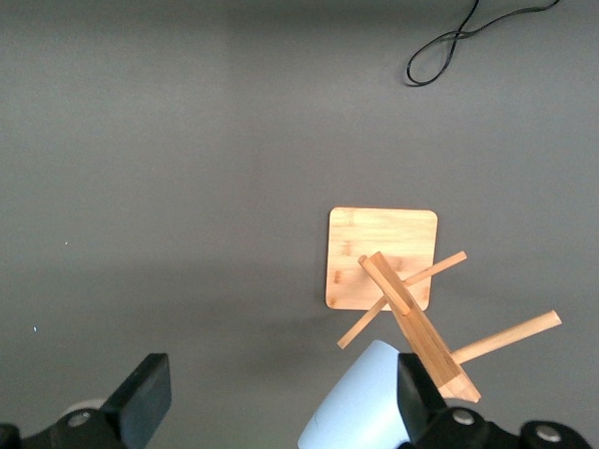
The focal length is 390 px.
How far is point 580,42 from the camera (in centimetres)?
53.0

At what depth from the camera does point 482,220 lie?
582 mm

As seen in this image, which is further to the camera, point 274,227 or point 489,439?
point 274,227

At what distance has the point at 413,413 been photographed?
0.408ft

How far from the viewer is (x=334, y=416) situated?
0.296m

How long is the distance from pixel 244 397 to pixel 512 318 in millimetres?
457

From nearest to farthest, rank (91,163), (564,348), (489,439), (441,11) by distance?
(489,439) → (441,11) → (91,163) → (564,348)

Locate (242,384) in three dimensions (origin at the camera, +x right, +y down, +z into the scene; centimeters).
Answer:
(-9.5, 26.8, 64.5)

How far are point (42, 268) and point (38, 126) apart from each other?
0.716ft

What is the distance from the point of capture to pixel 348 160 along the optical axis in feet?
1.860

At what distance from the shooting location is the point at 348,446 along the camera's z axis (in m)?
0.281

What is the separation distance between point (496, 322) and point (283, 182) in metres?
0.405

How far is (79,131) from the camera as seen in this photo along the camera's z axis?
0.566 metres

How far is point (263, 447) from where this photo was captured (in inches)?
26.34

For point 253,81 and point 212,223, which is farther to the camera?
point 212,223

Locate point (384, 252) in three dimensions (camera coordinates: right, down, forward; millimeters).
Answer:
(127, 41, 581)

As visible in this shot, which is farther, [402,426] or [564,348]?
[564,348]

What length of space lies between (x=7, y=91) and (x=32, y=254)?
0.242 meters

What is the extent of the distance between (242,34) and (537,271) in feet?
1.845

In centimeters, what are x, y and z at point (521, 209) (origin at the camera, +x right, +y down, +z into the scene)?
(33.3, -2.2, 57.7)

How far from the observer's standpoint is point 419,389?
4.70 inches

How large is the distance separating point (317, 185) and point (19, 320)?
0.532 metres

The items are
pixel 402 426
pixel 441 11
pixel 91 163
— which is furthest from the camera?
pixel 91 163
